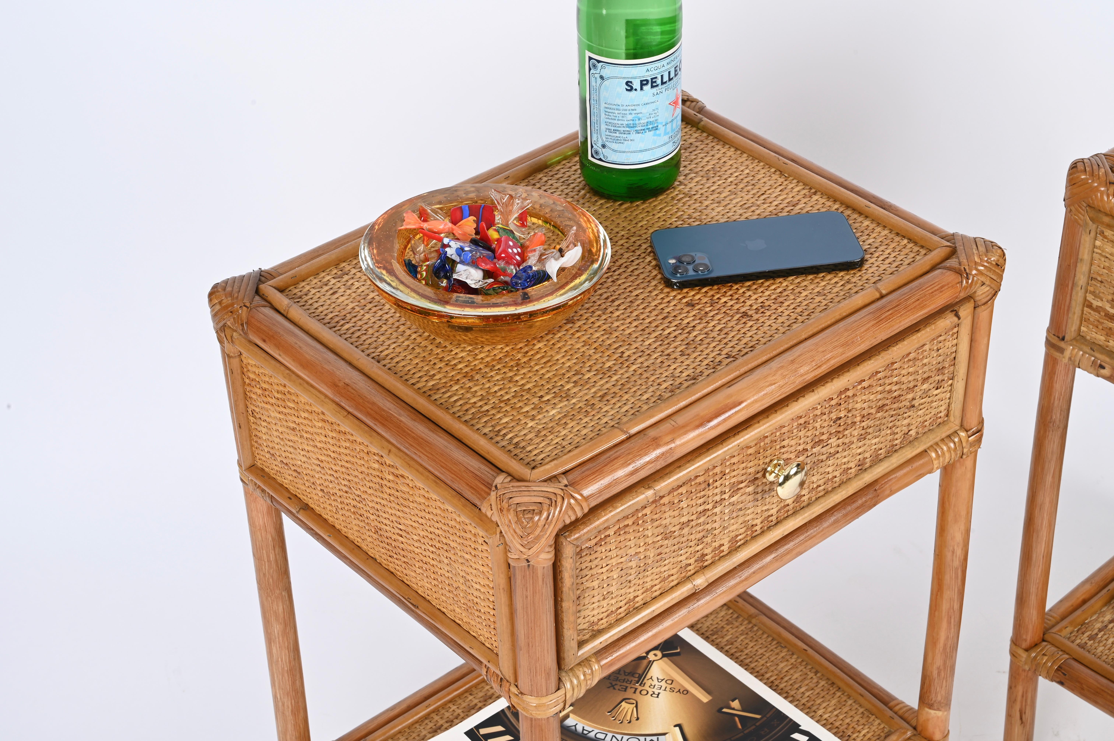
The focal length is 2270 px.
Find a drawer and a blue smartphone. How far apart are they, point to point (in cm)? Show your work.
Drawer: at (737, 485), depth ≈ 146.3 cm
Blue smartphone: at (756, 249), depth ≈ 155.7 cm
Offset in the image plane ≈ 15.9 cm
Depth offset = 155.7 - 146.3 = 9.4 cm
Distance = sqrt(offset in the image plane^2 + depth offset^2) = sqrt(15.9^2 + 9.4^2) = 18.5 cm
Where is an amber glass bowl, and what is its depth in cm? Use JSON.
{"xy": [498, 307], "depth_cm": 143.4}
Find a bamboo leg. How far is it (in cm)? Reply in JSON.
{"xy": [954, 552], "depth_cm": 166.1}
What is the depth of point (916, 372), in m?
1.53
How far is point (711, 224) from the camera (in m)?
1.58
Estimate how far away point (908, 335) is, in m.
1.51
